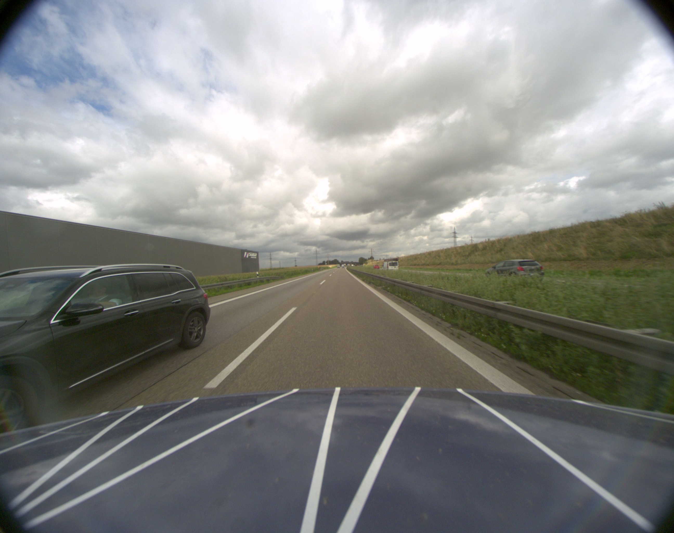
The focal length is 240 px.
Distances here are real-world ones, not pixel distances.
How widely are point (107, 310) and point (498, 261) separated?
40.6 m

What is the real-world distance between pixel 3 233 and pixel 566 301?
7065 centimetres

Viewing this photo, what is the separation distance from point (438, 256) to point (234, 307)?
58293 mm

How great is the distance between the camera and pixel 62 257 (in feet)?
158

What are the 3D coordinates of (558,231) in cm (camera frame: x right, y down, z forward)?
(2787, -471, 2994)

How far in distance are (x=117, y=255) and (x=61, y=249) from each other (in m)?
12.2

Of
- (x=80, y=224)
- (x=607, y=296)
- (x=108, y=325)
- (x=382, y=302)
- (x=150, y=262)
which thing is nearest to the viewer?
(x=108, y=325)

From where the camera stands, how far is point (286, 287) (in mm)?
19233

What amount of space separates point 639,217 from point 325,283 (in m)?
29.5

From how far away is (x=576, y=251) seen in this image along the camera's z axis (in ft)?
77.1

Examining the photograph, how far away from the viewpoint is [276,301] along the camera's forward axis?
11.9 m

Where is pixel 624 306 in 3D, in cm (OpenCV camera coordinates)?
(403, 53, 333)

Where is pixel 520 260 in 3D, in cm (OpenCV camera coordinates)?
(2306, -114, 2988)

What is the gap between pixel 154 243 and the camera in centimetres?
7224

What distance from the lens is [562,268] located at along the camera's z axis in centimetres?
1166

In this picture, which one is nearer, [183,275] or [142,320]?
[142,320]

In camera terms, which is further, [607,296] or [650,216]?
[650,216]

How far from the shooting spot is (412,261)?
258ft

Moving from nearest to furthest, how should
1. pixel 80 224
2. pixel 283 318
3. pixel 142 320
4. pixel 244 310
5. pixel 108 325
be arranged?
pixel 108 325 → pixel 142 320 → pixel 283 318 → pixel 244 310 → pixel 80 224

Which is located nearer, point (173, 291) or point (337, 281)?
point (173, 291)

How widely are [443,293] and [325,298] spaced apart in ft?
20.4

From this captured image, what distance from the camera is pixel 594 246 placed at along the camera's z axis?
22.6 metres

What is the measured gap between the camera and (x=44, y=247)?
149ft
